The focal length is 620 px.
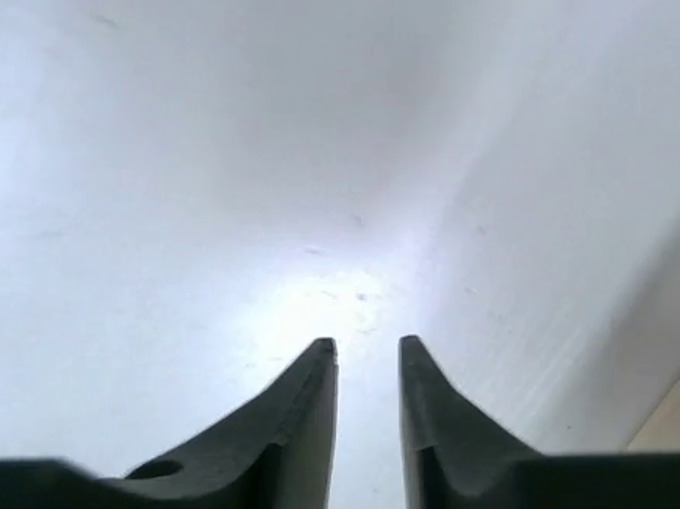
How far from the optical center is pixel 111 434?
0.813 ft

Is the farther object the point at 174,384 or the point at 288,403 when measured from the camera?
the point at 174,384

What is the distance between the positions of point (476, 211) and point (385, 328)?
0.057 m

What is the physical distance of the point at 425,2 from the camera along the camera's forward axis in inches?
8.05

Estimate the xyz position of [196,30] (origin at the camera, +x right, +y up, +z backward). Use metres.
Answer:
(-0.046, 0.072, -0.204)

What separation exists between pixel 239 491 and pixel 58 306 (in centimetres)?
18.3

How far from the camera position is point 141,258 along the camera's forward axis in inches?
8.90

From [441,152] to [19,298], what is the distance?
0.160 m

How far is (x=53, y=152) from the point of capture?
8.41 inches

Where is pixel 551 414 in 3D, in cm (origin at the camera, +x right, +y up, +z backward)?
(9.1, -6.9, -25.8)

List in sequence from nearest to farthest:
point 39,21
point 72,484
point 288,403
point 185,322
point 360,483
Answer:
point 72,484, point 288,403, point 39,21, point 185,322, point 360,483

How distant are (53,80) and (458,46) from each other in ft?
0.436

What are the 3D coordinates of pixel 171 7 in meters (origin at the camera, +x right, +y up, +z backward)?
(-0.053, 0.078, -0.202)

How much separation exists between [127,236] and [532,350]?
16.2 centimetres

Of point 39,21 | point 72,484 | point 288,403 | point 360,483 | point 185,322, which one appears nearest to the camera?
point 72,484

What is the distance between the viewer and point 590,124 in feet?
0.719

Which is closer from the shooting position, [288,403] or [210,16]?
[288,403]

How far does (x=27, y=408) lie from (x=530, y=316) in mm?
198

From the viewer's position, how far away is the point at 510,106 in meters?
0.216

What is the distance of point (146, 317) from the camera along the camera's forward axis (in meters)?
0.233

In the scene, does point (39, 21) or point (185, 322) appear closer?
point (39, 21)

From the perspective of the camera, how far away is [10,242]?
0.222 meters

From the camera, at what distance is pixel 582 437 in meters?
0.262
